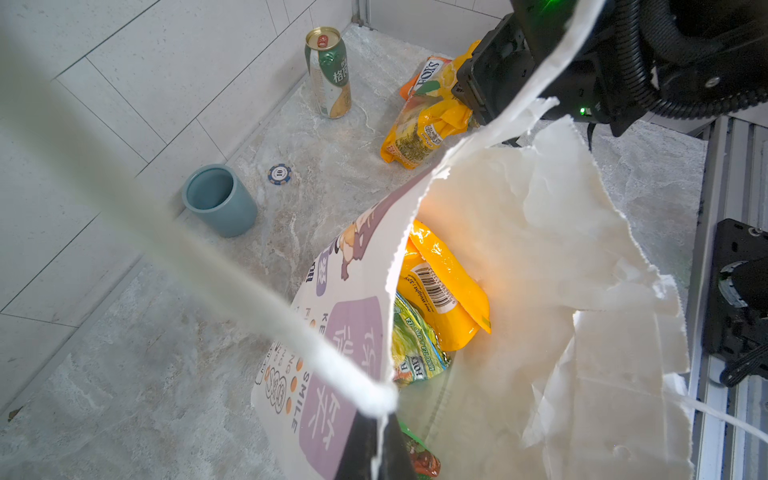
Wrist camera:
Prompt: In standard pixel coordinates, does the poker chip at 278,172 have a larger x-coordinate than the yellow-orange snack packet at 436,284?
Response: no

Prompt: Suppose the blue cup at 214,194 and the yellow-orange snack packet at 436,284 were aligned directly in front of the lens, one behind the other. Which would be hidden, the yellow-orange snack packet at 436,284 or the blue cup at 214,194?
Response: the blue cup

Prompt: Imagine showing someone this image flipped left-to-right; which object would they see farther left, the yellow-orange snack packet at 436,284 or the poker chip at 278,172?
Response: the yellow-orange snack packet

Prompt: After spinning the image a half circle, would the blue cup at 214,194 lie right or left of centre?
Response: right

